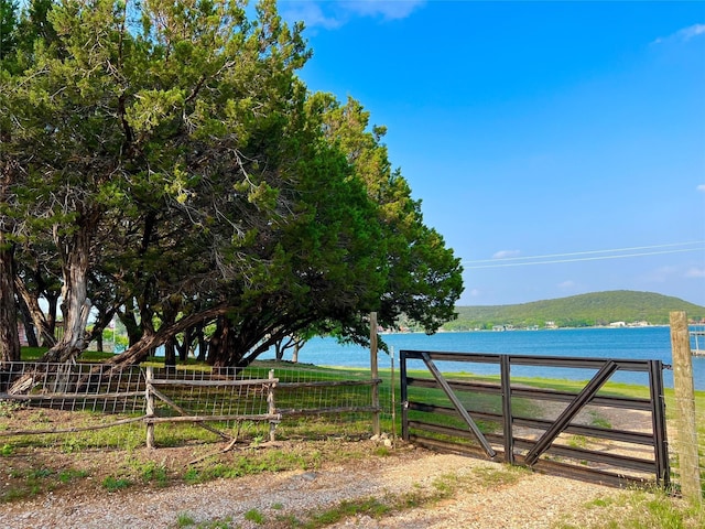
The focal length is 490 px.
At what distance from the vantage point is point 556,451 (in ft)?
22.4

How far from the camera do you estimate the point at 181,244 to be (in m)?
12.5

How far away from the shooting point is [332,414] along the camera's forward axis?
11.5m

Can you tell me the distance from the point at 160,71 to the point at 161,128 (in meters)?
1.05

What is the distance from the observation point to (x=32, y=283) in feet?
66.5

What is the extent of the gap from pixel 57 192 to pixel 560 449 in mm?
9757

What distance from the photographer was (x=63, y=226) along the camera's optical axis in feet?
30.7

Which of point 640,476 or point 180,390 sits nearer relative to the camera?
point 640,476

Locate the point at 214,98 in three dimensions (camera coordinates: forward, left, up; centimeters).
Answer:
(962, 270, 323)

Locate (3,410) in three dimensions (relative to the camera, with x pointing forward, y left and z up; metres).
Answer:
(9.27, 6.55, -2.74)

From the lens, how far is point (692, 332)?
6.16 m

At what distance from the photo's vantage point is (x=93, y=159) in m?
9.70

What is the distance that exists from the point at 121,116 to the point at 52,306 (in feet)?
56.2

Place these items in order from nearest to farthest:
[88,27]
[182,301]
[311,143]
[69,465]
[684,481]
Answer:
[684,481] → [69,465] → [88,27] → [311,143] → [182,301]

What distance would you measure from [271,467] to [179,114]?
21.3 feet

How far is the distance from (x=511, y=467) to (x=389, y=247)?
10664mm

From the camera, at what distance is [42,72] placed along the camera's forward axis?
8836mm

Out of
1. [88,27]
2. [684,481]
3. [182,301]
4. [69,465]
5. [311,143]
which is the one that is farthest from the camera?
[182,301]

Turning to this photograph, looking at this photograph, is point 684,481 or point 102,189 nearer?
point 684,481

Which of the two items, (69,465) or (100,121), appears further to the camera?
(100,121)

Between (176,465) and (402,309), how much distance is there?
13417mm

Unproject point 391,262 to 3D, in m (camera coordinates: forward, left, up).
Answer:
(17.70, -1.40, 0.06)

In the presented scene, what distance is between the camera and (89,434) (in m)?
8.13
